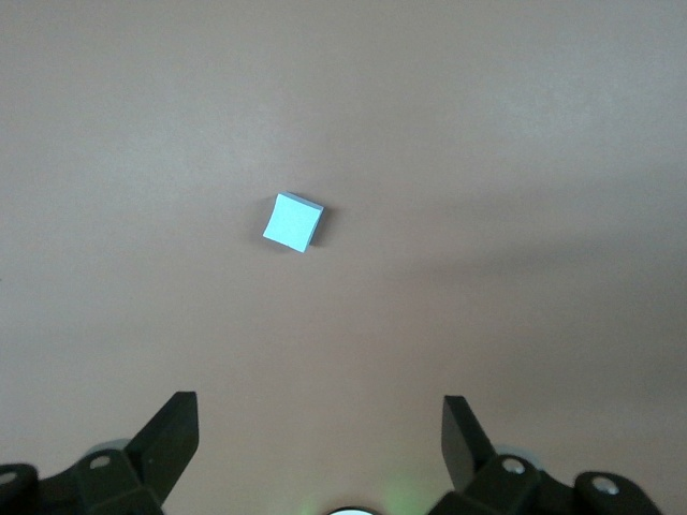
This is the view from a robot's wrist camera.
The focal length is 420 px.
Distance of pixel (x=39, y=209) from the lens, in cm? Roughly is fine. 60 centimeters
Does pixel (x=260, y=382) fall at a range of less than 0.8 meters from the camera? Yes
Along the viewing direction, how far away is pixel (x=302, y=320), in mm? 628 millimeters
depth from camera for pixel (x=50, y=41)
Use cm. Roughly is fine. 55 centimeters
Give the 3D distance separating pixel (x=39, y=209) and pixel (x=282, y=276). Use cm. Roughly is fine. 36 centimeters
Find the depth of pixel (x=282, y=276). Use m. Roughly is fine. 0.62 meters
